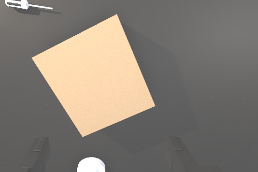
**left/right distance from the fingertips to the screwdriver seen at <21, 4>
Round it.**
0.18 meters left

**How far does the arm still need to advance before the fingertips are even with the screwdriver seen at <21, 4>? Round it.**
Around 0.26 meters

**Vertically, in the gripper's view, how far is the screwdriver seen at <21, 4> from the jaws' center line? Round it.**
0.14 meters up

